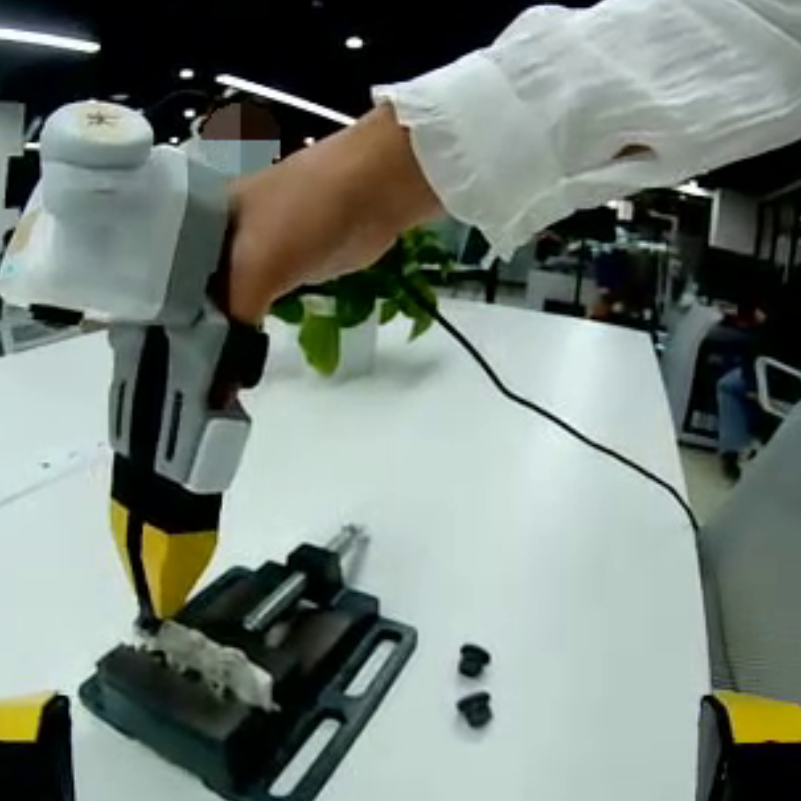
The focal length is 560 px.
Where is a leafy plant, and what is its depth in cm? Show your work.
Location: (392, 286)
Opposite edges: (299, 344), (429, 274)
Apparent span = sqrt((429 - 299)**2 + (344 - 274)**2) = 148 px
True span ~ 22.3 cm
Depth = focal length * true span / apparent span = 560 * 22.3 / 148 = 84.4 cm
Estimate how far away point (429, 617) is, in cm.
34.8
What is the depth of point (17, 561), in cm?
35.4
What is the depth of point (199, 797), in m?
0.210
